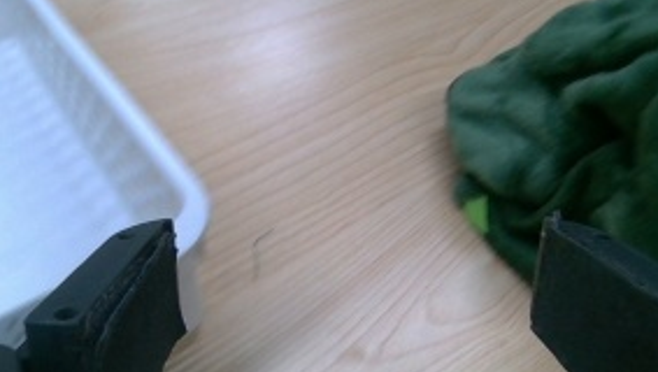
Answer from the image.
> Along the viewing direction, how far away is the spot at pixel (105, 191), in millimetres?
234mm
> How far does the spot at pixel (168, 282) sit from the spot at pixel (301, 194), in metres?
0.16m
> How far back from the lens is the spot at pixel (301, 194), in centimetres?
24cm
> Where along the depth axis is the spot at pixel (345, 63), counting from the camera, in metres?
0.32m
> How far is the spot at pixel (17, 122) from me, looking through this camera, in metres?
0.26m
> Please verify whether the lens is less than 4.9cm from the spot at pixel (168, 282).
No
